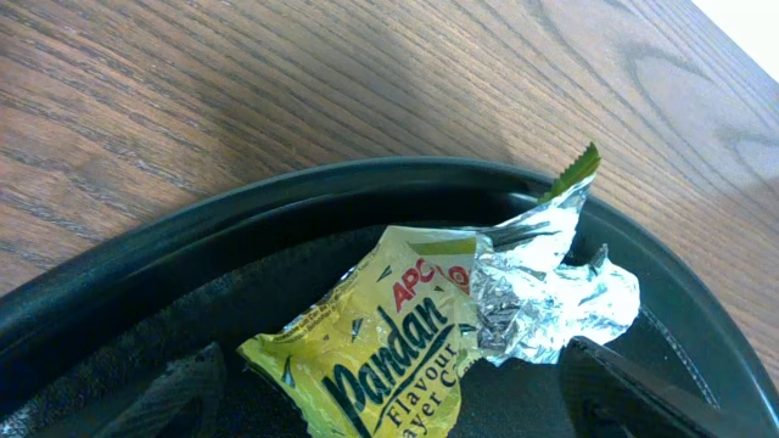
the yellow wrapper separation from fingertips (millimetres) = 6
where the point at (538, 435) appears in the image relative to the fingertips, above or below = below
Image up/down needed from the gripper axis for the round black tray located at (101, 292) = up
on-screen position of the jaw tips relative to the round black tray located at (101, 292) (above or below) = below
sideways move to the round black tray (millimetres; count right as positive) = -61
